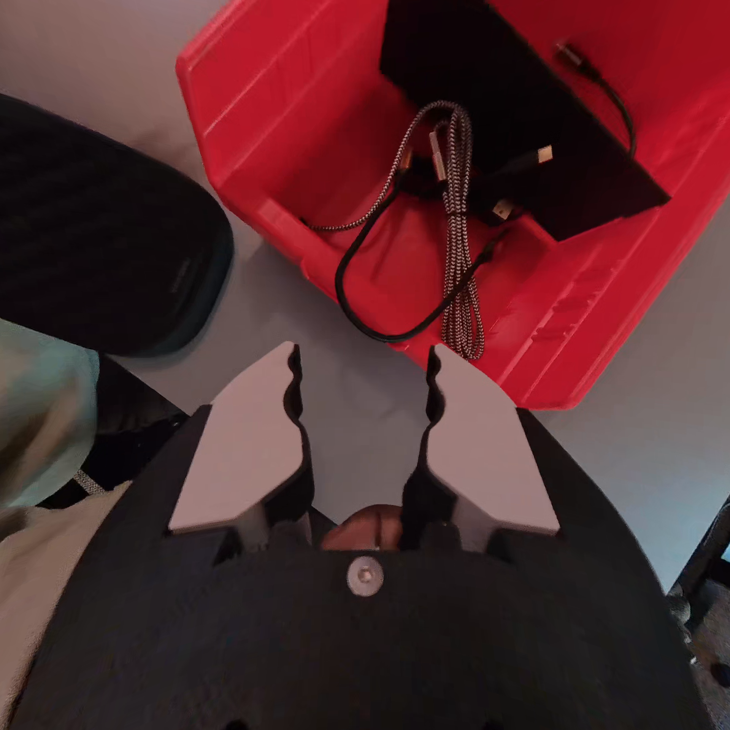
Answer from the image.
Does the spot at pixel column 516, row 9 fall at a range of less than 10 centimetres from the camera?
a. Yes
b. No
b.
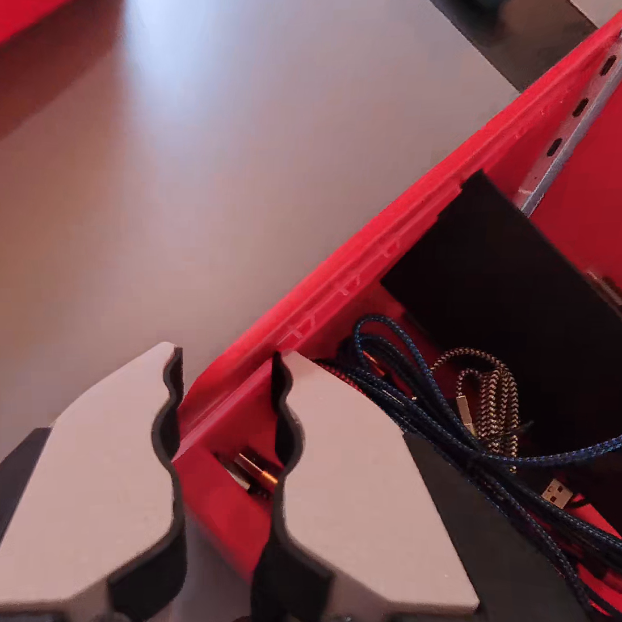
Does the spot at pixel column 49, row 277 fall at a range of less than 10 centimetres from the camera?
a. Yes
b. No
b.
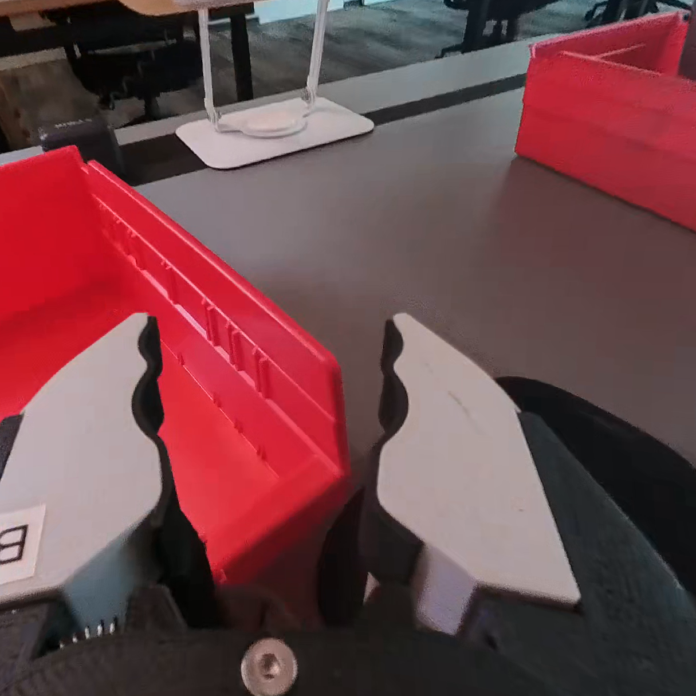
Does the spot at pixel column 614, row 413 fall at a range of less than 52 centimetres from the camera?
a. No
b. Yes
b.
